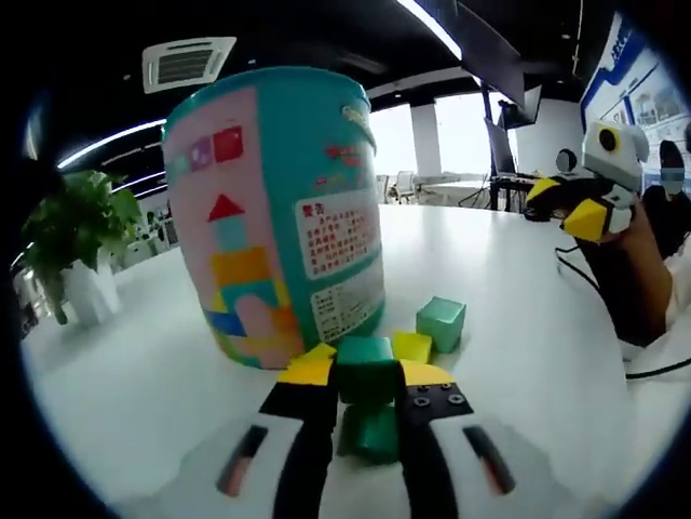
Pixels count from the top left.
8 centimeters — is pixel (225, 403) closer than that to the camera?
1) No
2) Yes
1) No
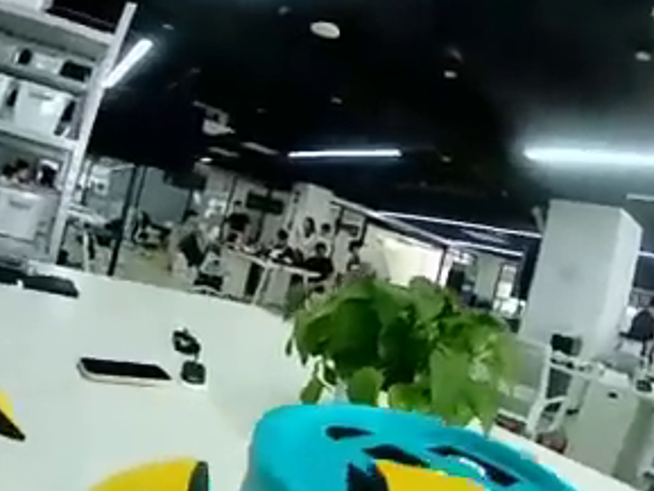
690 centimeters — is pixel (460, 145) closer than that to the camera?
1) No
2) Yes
2) Yes
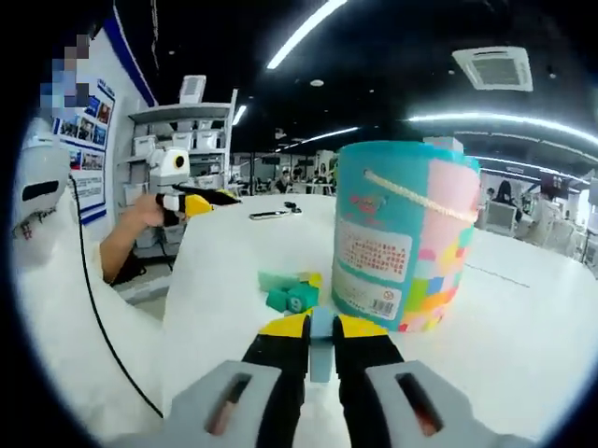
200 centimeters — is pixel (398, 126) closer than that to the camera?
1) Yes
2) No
2) No
